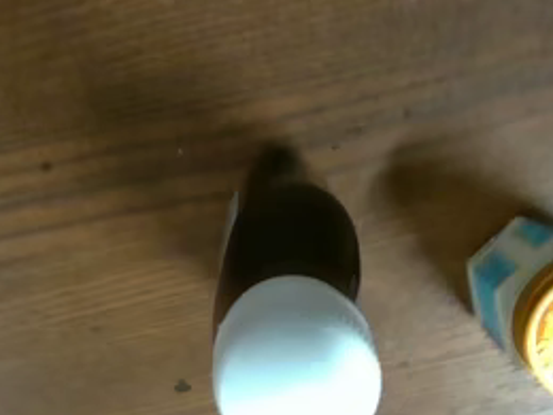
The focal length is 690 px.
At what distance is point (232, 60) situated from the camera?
217 millimetres

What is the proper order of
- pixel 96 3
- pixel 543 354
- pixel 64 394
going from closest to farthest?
pixel 543 354 < pixel 96 3 < pixel 64 394

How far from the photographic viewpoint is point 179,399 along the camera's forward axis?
240 mm

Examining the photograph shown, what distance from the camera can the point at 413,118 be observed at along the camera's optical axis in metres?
0.22

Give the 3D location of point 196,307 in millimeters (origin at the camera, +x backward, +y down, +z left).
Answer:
(-234, 34, 28)

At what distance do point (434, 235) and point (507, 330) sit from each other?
0.04 meters

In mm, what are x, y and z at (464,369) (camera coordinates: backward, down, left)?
(-241, 56, -65)

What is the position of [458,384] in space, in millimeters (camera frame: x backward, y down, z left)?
(-242, 62, -63)

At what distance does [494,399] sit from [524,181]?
7.7cm

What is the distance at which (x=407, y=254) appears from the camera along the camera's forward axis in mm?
232

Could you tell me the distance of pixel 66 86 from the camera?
0.711 ft

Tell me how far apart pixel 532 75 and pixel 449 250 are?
6.1 cm

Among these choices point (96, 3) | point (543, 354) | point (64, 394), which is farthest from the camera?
point (64, 394)

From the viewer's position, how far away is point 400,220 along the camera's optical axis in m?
0.23

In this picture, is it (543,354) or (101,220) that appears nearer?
(543,354)

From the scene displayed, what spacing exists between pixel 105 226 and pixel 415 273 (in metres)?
0.10

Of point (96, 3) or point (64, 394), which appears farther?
point (64, 394)

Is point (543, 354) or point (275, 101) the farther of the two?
point (275, 101)

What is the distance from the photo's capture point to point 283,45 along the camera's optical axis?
0.22 meters

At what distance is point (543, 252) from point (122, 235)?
13.0 cm

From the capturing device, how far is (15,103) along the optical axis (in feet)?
0.71

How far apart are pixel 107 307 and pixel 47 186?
46 mm

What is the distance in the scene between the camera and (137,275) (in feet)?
0.76
